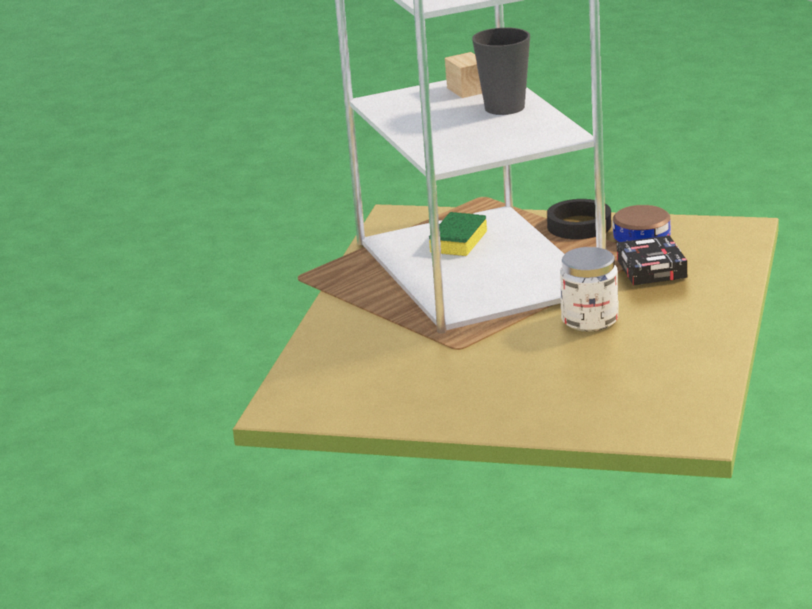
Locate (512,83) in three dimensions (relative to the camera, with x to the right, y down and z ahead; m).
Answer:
(0.149, -0.308, 2.745)

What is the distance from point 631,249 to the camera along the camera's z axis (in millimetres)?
2817

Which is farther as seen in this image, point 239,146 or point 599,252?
point 239,146

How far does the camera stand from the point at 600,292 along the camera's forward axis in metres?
2.635

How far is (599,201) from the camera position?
8.835ft

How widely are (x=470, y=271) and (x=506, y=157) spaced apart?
25.9 cm

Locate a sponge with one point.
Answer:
(461, 232)

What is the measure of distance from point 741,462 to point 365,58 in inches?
105.29

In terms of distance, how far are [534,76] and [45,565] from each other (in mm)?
2720

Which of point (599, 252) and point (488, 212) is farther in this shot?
point (488, 212)

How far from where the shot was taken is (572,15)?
640.7 centimetres

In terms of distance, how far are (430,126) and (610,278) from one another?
321 millimetres

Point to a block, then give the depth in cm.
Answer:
(462,75), 282.7 cm

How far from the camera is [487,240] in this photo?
2.928 meters

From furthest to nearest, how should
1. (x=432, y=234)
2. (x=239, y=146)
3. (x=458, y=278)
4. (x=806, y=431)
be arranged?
(x=239, y=146) > (x=806, y=431) > (x=458, y=278) > (x=432, y=234)

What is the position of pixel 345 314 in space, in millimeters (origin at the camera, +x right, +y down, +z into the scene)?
(-85, 14, 2765)

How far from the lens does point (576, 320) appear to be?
2.658 meters

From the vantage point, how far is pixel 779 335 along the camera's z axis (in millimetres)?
4321

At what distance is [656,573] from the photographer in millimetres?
3537
